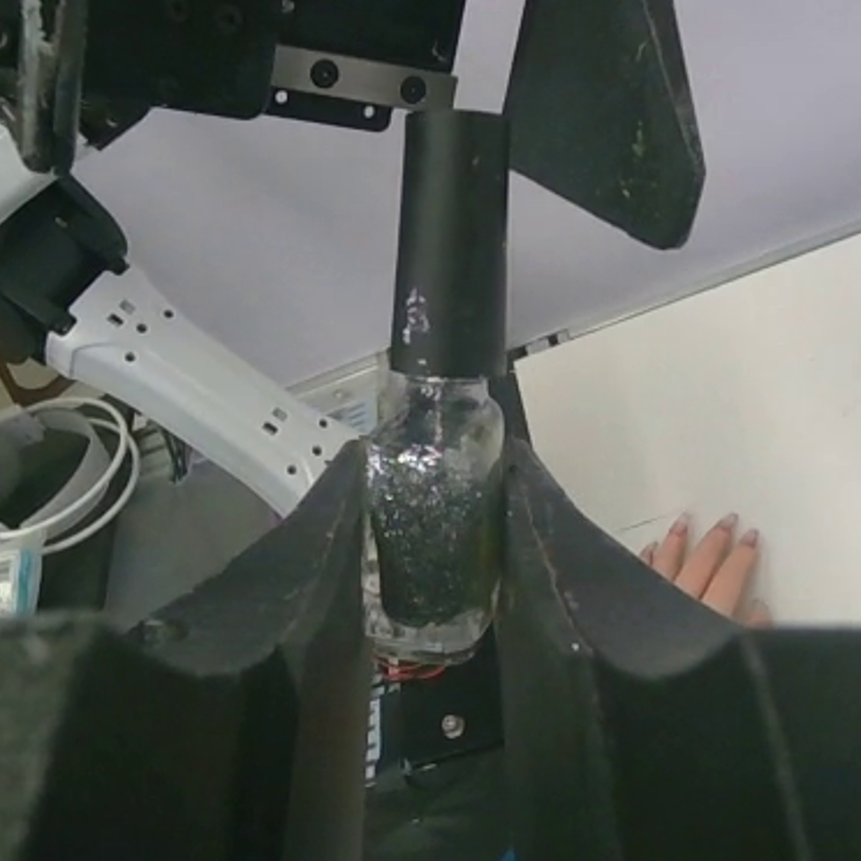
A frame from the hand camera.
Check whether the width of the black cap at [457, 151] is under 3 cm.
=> yes
